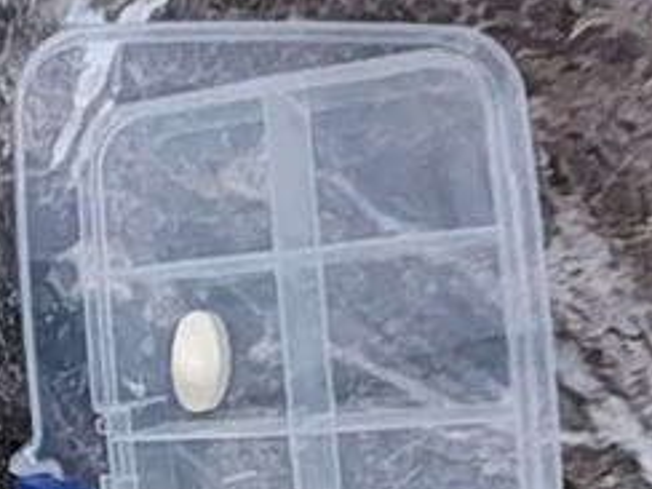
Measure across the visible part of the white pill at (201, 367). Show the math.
Physical size ≈ 1.7 cm
Edges: (201, 311), (201, 412)
Apparent size = 412 − 311 = 101 px
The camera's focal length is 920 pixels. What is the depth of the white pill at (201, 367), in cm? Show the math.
Distance from the camera = focal length × physical size ÷ apparent size = 920 × 1.7 ÷ 101 = 15.5 cm
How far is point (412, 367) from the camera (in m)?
0.140
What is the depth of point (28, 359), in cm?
16.3
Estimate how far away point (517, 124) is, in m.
0.137
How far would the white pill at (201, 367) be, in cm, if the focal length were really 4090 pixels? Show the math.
Distance from the camera = focal length × physical size ÷ apparent size = 4090 × 1.7 ÷ 101 = 68.8 cm
